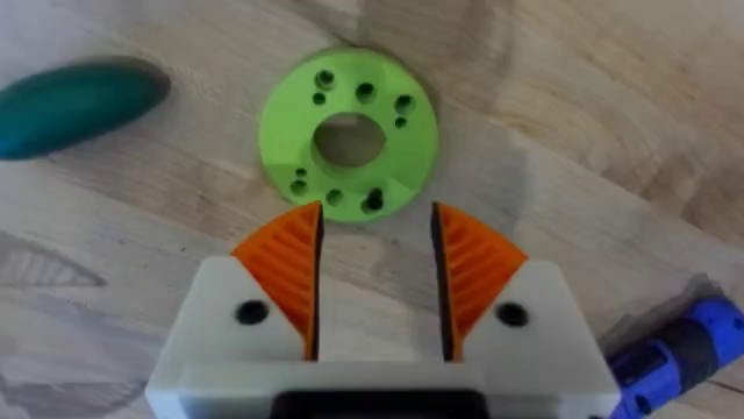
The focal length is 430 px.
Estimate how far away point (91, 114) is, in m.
0.188
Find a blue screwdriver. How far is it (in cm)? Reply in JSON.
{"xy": [681, 348], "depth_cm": 28.4}
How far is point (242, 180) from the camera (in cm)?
23.9
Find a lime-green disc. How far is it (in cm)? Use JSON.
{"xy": [279, 128], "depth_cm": 20.4}
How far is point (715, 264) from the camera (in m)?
0.287
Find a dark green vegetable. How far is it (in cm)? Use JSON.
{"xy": [76, 105], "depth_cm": 18.5}
